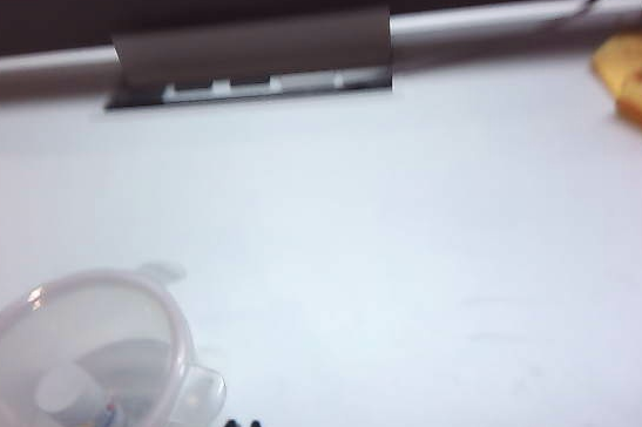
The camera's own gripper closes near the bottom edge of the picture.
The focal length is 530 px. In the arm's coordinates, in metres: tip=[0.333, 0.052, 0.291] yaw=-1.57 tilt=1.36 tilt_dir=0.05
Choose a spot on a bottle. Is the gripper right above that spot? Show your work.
Bottle: pixel (81, 406)
Spot straight below the gripper: below the picture
Gap right in the picture ~ -0.173 m
Gap up in the picture ~ 0.114 m
Picture right, in the arm's axes = (cos(yaw), sin(yaw)) = (cos(-1.57), sin(-1.57)) = (0.001, -1.000)
Picture up, in the arm's axes = (-sin(yaw), cos(yaw)) = (1.000, 0.001)
Move = gap right * picture right + gap up * picture up = -0.173 * (0.001, -1.000) + 0.114 * (1.000, 0.001) = (0.114, 0.173) m
Target = tip + move = (0.333, 0.052) + (0.114, 0.173) = (0.447, 0.225) m
Distance to move = sqrt(0.114**2 + 0.173**2) = 0.207 m
Lined up (within 0.02 m)? 0.207 >= 0.02, so no
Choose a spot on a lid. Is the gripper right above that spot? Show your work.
Lid: pixel (61, 394)
Spot straight below the gripper: below the picture
Gap right in the picture ~ -0.184 m
Gap up in the picture ~ 0.118 m
Picture right, in the arm's axes = (cos(yaw), sin(yaw)) = (cos(-1.57), sin(-1.57)) = (0.001, -1.000)
Picture up, in the arm's axes = (-sin(yaw), cos(yaw)) = (1.000, 0.001)
Move = gap right * picture right + gap up * picture up = -0.184 * (0.001, -1.000) + 0.118 * (1.000, 0.001) = (0.118, 0.184) m
Target = tip + move = (0.333, 0.052) + (0.118, 0.184) = (0.451, 0.236) m
Distance to move = sqrt(0.118**2 + 0.184**2) = 0.219 m
Lined up (within 0.02 m)? 0.219 >= 0.02, so no
